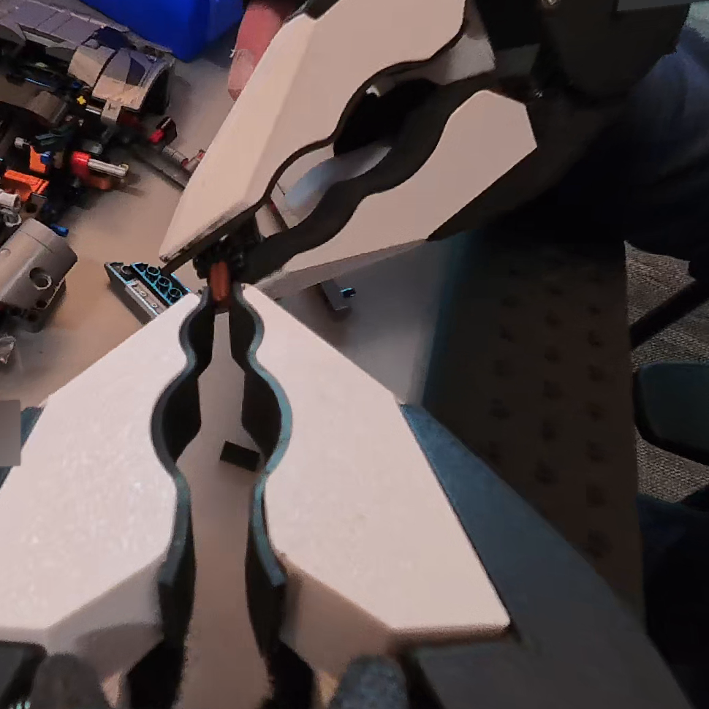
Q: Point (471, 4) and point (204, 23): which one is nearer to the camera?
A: Point (471, 4).
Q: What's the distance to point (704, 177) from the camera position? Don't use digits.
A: Thirty-three centimetres.
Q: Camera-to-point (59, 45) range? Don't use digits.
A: Twenty-six centimetres.
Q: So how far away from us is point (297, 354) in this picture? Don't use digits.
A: Eleven centimetres.
